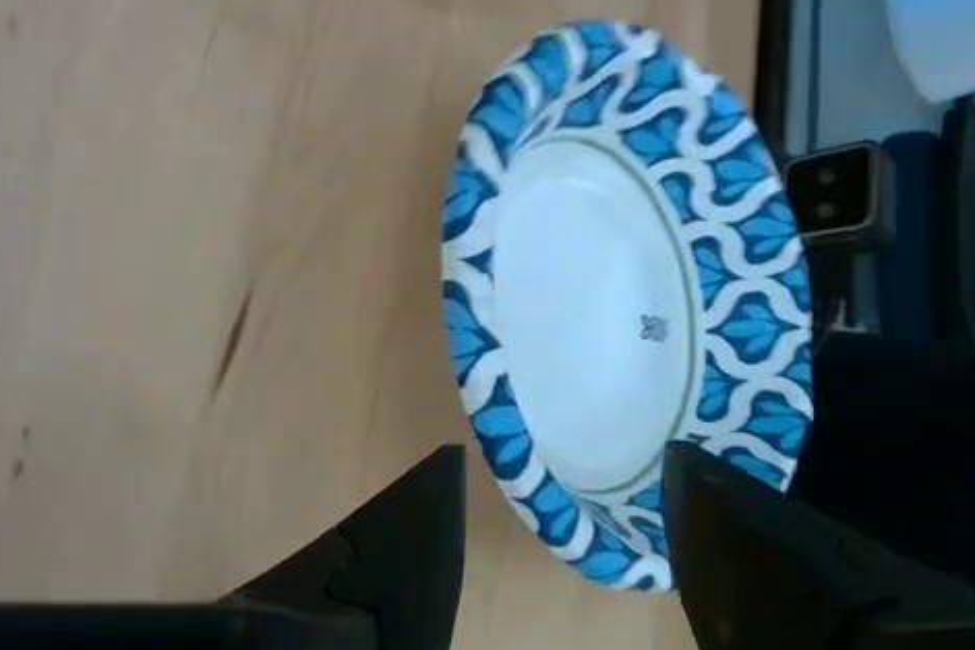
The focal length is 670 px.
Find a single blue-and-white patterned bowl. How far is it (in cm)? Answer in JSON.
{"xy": [617, 359], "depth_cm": 26.8}
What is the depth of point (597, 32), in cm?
20.4
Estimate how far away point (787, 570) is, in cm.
6.4
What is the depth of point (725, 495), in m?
0.082
